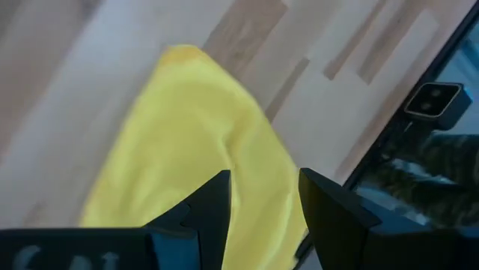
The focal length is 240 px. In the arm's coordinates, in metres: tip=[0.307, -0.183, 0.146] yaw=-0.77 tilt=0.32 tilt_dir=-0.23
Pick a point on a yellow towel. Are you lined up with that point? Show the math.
Yellow towel: pixel (197, 132)
Spot straight below the gripper: (213, 132)
Error right in the picture ≈ -0.016 m
Error up in the picture ≈ 0.001 m
Picture right, in the arm's axes = (cos(yaw), sin(yaw)) = (cos(-0.77), sin(-0.77)) = (0.718, -0.696)
Picture up, in the arm's axes = (-sin(yaw), cos(yaw)) = (0.696, 0.718)
Move = error right × picture right + error up × picture up = -0.016 × (0.718, -0.696) + 0.001 × (0.696, 0.718) = (-0.011, 0.012) m
Goal = tip + move = (0.307, -0.183) + (-0.011, 0.012) = (0.296, -0.171) m
Length of the move = √((-0.011)² + 0.012²) = 0.016 m
Lined up (within 0.02 m)? 0.016 < 0.02, so yes
